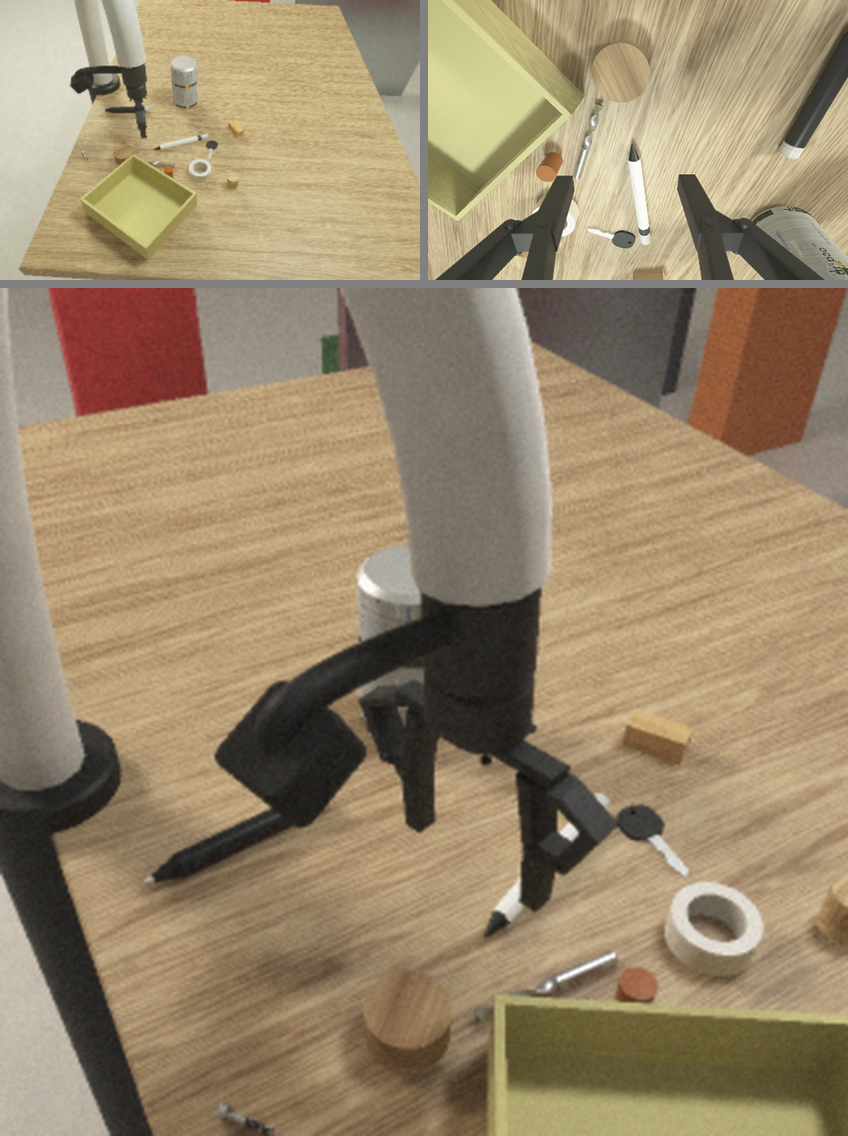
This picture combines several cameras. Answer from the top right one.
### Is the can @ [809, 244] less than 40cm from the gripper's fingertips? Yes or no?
Yes.

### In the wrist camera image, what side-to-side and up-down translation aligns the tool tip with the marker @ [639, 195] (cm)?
Right: 1.6cm, then down: 7.2cm.

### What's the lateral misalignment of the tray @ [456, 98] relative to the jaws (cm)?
Left: 15.2cm.

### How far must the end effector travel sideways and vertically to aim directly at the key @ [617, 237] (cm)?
Left: 0.8cm, then down: 14.8cm.

